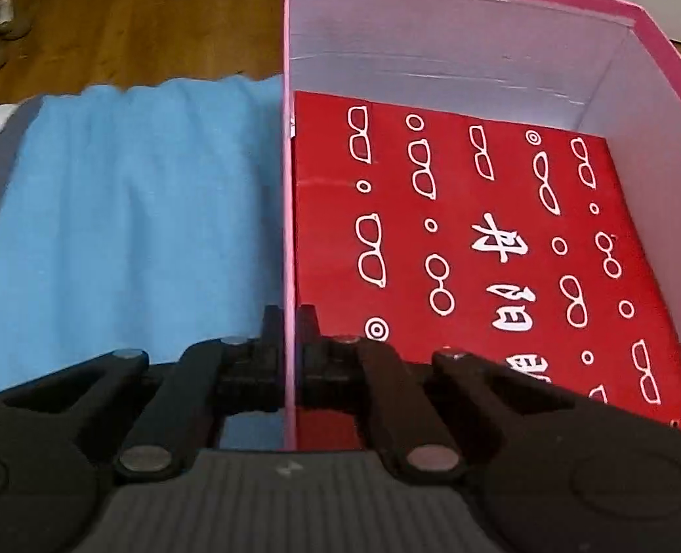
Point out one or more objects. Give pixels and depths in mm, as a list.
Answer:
- flat red card (477, 257): 229 mm
- pink cardboard box (674, 73): 205 mm

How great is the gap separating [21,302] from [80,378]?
187mm

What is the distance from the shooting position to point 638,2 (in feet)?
3.426

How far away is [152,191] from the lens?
0.873 ft

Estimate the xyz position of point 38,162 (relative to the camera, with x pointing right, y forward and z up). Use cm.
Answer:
(-19.1, 26.3, 6.8)

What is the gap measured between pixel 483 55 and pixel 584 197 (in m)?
0.101

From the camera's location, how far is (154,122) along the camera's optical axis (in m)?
0.293

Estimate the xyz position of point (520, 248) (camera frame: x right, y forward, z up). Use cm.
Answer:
(9.2, 23.8, 1.2)

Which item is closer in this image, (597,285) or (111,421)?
(111,421)

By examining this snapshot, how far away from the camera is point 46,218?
247 mm

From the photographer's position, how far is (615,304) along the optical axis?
0.234 metres

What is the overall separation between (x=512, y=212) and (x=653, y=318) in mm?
102

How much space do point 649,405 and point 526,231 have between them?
11.3 cm

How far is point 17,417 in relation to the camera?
0.206ft

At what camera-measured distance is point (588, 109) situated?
0.888 ft

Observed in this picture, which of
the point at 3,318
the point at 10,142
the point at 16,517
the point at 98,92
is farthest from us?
the point at 98,92

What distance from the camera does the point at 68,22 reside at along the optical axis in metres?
0.912

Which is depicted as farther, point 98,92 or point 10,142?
point 98,92
